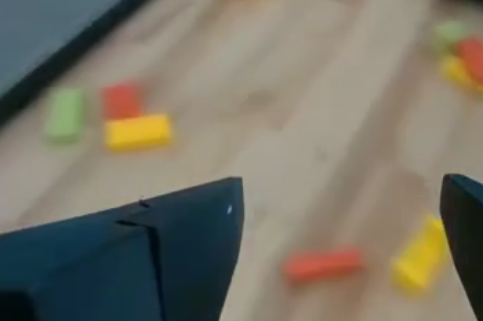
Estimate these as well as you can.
Input: With only rightward moves allowed in the camera's view, which of the green block near (66, 113) or the red bar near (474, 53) should be moved to close the gap between them?
Output: the green block
Input: If a text caption were centered exactly between the green block near (66, 113) and the red bar, on which side of the caption would the red bar be: right or left?
Output: right
Input: If you covered the left half of this photo with your hand, would most of the red block near (122, 99) still be visible?
Output: no
